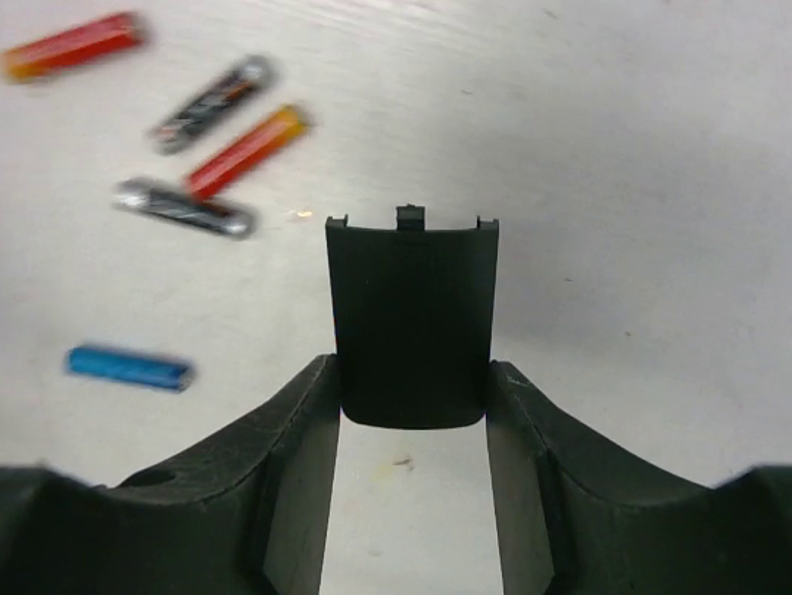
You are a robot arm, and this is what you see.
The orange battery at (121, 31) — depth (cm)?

16.8 cm.

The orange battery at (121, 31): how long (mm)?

45 mm.

